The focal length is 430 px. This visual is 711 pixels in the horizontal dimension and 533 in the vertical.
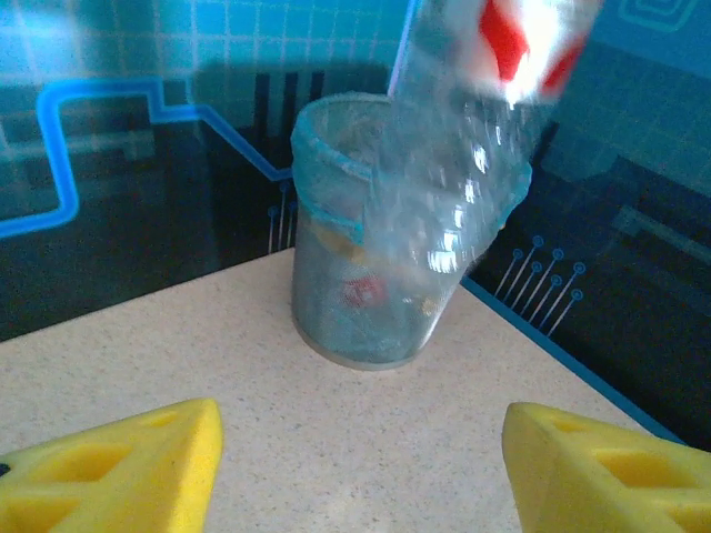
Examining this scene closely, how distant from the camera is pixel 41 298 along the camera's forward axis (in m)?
0.507

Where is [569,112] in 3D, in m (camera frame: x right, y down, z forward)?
(0.294, -0.211, 0.590)

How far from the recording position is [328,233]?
0.460m

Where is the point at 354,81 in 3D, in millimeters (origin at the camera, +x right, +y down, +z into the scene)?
(-1, -271, 633)

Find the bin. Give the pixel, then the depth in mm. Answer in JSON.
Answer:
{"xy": [333, 311], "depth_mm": 532}

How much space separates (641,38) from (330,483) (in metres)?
0.620

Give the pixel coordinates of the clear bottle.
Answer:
(461, 189)

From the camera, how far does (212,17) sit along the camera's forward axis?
0.458 metres

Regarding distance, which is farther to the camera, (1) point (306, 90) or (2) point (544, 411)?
(1) point (306, 90)

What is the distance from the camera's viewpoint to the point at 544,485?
7.4 centimetres

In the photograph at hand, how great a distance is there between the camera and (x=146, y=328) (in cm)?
56.3

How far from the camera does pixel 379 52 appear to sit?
0.631 metres

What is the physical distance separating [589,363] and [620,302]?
0.393ft

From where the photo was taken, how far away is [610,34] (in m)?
0.527

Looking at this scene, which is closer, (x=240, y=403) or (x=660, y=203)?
(x=240, y=403)

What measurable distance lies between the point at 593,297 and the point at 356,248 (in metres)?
0.407

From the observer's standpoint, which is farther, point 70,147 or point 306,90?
point 306,90

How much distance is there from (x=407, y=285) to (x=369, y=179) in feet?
0.466

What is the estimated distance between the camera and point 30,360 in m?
0.495
